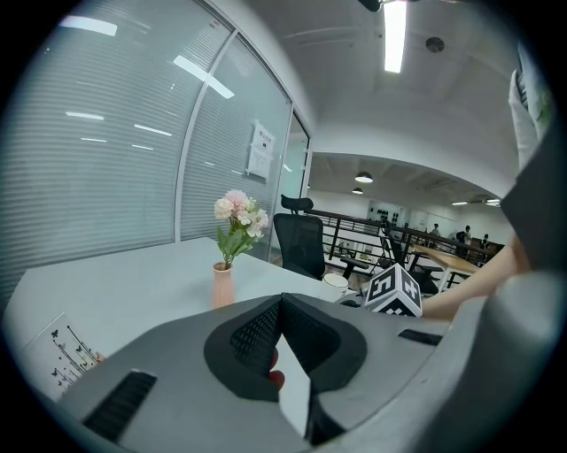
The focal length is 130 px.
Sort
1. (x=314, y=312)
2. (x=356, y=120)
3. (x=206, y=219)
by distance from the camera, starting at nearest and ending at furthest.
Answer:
(x=314, y=312) → (x=206, y=219) → (x=356, y=120)

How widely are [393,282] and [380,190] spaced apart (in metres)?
4.821

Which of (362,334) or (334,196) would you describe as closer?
(362,334)

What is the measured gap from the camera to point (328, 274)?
392 millimetres

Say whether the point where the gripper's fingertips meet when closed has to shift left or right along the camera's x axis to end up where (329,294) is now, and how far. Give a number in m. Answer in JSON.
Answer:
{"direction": "right", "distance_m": 0.121}

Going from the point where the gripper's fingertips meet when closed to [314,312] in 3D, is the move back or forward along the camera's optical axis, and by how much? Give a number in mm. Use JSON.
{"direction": "back", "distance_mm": 41}

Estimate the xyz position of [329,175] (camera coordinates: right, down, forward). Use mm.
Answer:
(1558, -1733, 4282)

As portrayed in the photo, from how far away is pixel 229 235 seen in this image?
272mm

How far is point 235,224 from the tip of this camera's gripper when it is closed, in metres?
0.202

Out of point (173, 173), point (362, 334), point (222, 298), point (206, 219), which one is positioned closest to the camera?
point (362, 334)

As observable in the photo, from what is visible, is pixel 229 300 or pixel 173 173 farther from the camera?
pixel 173 173

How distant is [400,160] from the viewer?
172.5 cm

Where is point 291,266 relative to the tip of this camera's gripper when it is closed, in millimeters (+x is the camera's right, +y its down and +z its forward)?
(42, 189, 667)

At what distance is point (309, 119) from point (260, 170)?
65.35 inches

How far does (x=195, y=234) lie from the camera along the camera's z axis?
2.527ft

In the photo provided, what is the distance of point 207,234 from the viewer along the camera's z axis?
85.8 centimetres

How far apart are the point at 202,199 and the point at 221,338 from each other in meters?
0.902

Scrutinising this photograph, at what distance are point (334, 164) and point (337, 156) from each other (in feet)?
6.817

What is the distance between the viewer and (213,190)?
82.8 centimetres

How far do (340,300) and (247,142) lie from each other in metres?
1.200

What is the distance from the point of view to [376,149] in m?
1.885

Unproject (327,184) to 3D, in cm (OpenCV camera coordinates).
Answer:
(149.2, -142.5, 432.5)

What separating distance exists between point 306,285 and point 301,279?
4.5cm

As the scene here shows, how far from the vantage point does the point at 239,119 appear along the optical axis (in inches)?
33.03

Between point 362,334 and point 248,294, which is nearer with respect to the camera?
point 362,334

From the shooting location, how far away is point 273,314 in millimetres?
87

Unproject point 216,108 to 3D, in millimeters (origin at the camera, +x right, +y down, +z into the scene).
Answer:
(-434, -769, 648)
